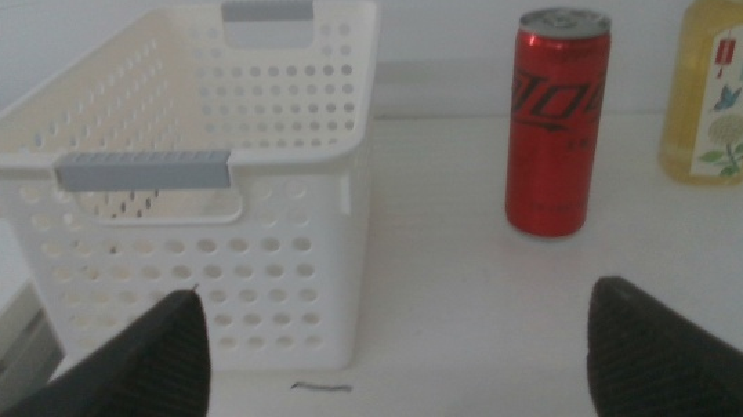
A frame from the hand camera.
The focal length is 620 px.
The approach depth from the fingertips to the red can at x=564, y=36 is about 25.5 centimeters.
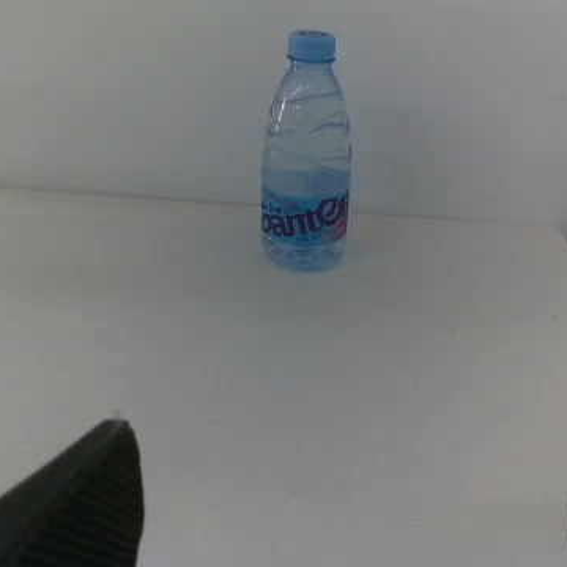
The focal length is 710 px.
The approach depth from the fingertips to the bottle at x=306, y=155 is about 39.6 centimeters.
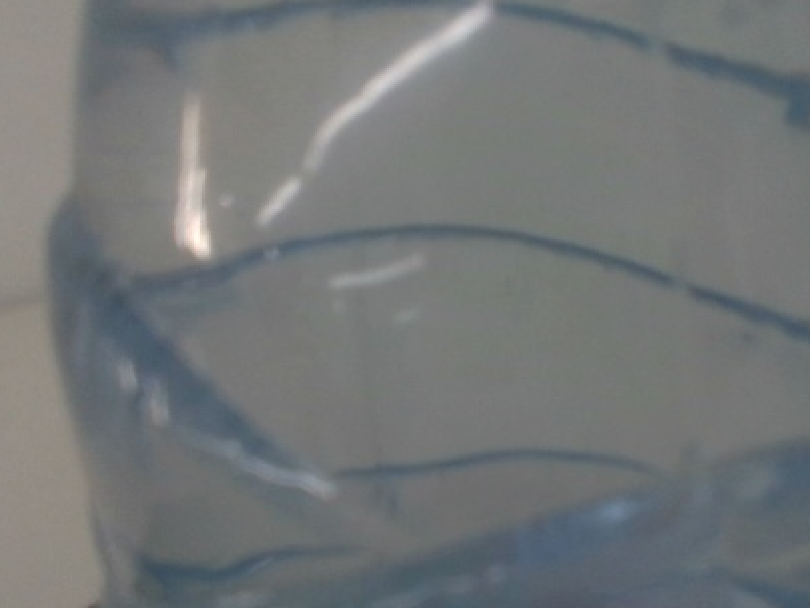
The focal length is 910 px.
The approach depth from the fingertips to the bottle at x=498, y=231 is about 18.0 centimeters.
